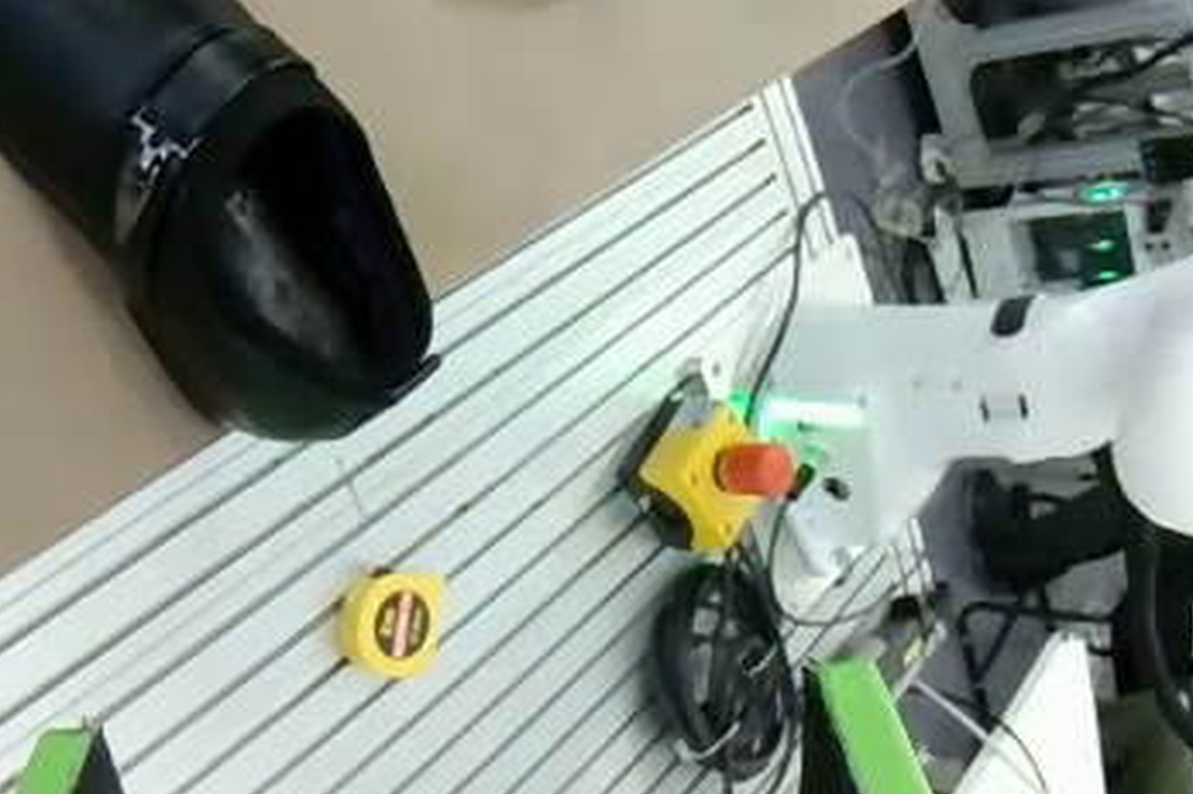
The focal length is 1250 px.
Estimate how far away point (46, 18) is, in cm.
38.7
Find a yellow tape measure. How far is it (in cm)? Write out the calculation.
Pixel: (390, 620)
Edges: (390, 572), (390, 678)
Size in the image = 678 - 572 = 106 px
Physical size ≈ 6.0 cm
Distance from the camera = focal length × physical size / size in the image = 1250 × 6.0 / 106 = 70.8 cm
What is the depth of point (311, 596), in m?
0.678
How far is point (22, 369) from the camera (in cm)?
42.8
